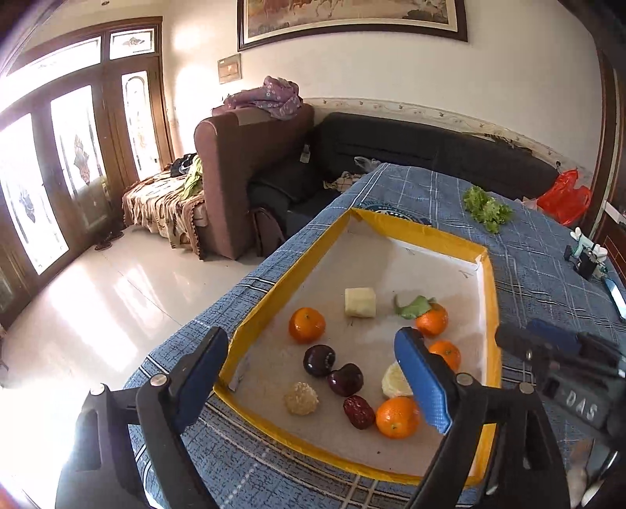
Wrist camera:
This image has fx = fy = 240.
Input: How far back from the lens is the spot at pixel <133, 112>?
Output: About 184.5 cm
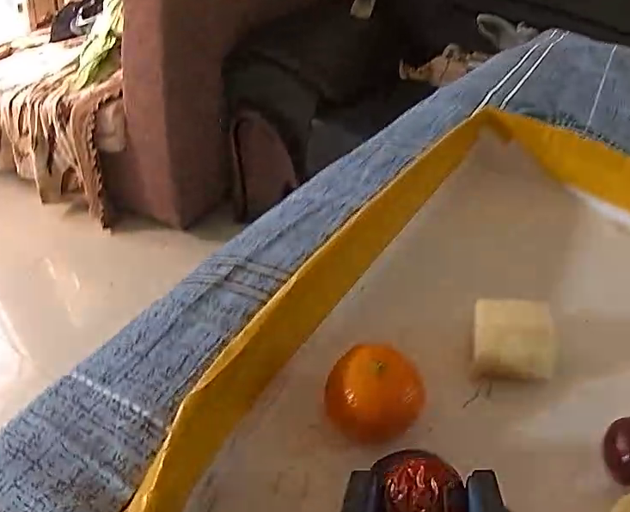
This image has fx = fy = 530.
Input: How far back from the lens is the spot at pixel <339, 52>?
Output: About 127.4 cm
